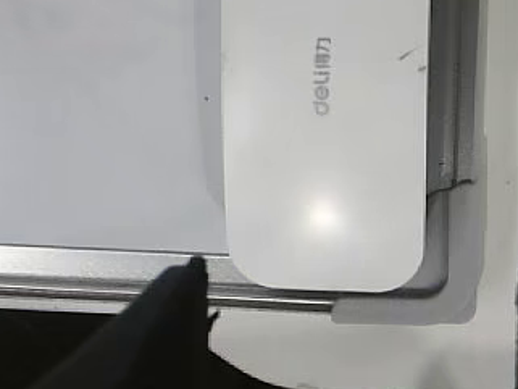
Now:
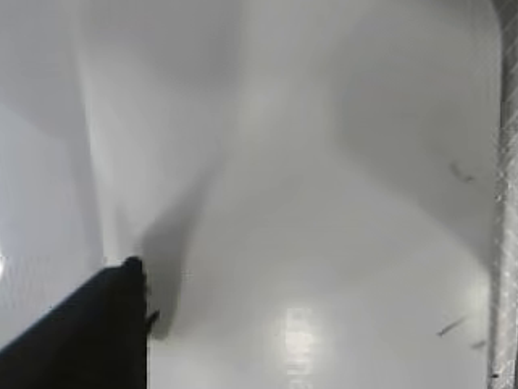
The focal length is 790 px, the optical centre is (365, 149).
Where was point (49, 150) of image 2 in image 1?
[176, 12]
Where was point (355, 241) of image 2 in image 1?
[355, 3]
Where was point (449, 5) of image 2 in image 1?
out of view
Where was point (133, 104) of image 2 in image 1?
out of view
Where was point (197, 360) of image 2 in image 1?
[262, 80]
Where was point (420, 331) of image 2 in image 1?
[389, 59]
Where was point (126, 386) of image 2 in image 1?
on the gripper
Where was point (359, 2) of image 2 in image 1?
out of view
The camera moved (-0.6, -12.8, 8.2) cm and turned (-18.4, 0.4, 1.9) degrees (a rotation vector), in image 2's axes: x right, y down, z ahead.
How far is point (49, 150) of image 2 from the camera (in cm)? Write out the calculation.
Same point in image 1: (176, 12)
Lens distortion: small
With the camera's turn undone = (176, 12) rotated by (18.4, -0.4, -1.9) degrees = (138, -268)
Parallax in y = -268 - 150 = -418 px
Pixels from centre = -268 - 149 = -417 px
Depth = (focal length * move down - pixels from centre * move ahead) / parallax = (790 * (-12.8) - (-417) * 8.2) / (-418) = (-10112 - (-3419.4)) / (-418) = -6692.6 / (-418) = 16.0 cm
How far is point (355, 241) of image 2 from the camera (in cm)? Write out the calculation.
Same point in image 1: (355, 3)
Lens distortion: small
With the camera's turn undone = (355, 3) rotated by (18.4, -0.4, -1.9) degrees = (338, -286)
Parallax in y = -286 - 241 = -527 px
Pixels from centre = -286 - 149 = -435 px
Depth = (focal length * move down - pixels from centre * move ahead) / parallax = (790 * (-12.8) - (-435) * 8.2) / (-527) = (-10112 - (-3567)) / (-527) = -6545 / (-527) = 12.4 cm
